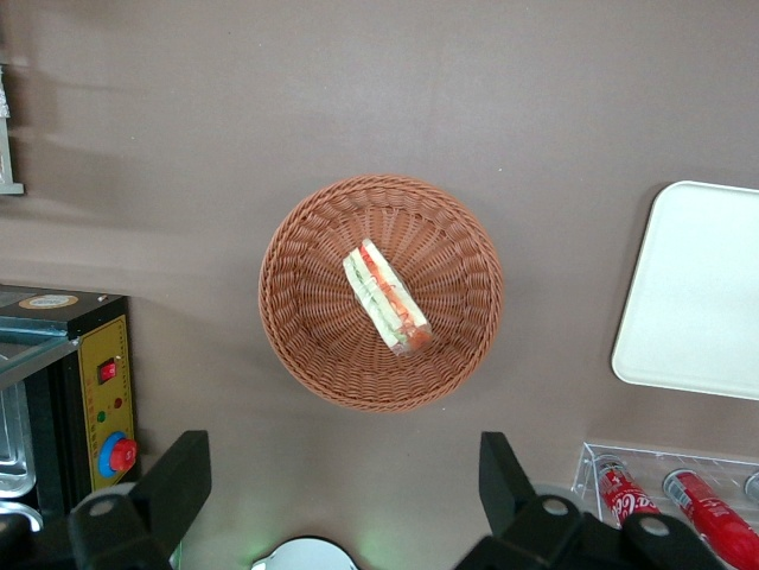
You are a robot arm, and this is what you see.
The estimated width of the sandwich @ [387, 301] is 5.2 cm.
The distance separating the sandwich @ [387, 301] and the cream tray @ [701, 298] is roughly 41.2 cm.
Between the reddish-brown wicker basket @ [298, 333] and the red button @ [108, 371], the distance is 24.7 cm.
To fit around the reddish-brown wicker basket @ [298, 333], the fingers should spread 29.2 cm.
